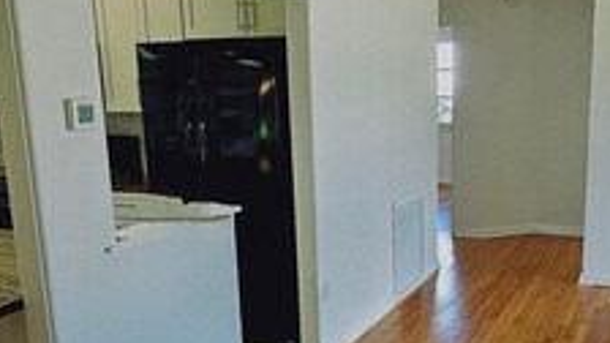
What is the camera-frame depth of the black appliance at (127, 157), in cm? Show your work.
Edge pixels: (123, 133), (127, 188)
Actual size across the view ≈ 38.2 cm
Apparent size = √((127 − 123)² + (188 − 133)²) = 55 px
Focal length ≈ 720 px
Depth = focal length × actual size ÷ apparent size = 720 × 38.2 ÷ 55 = 500.1 cm
